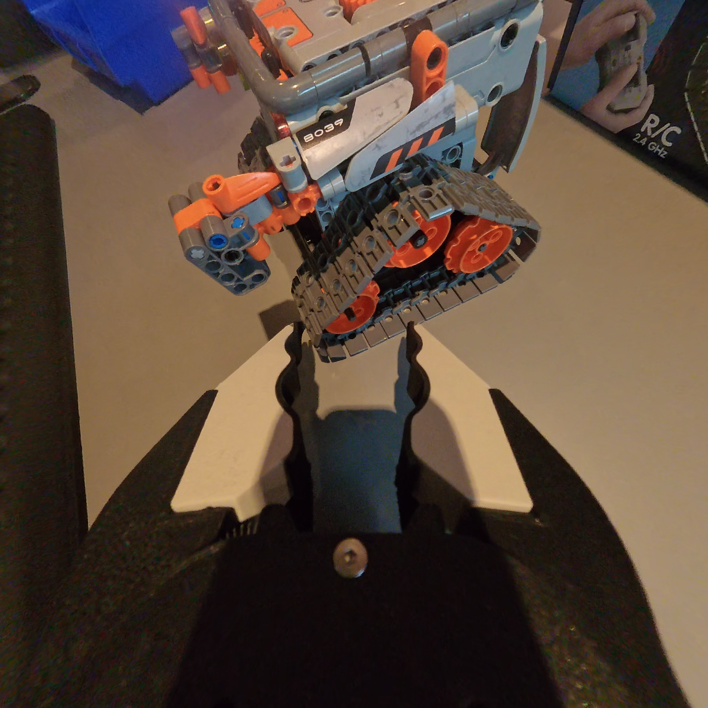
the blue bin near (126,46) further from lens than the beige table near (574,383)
Yes.
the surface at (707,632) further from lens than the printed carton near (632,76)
No.
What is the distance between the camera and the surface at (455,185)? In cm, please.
It's roughly 12 cm from the lens.
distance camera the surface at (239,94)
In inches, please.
It's roughly 12 in from the lens.
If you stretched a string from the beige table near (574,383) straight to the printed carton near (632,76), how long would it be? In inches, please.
approx 8 in
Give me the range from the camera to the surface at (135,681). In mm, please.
I'd estimate 38 mm.
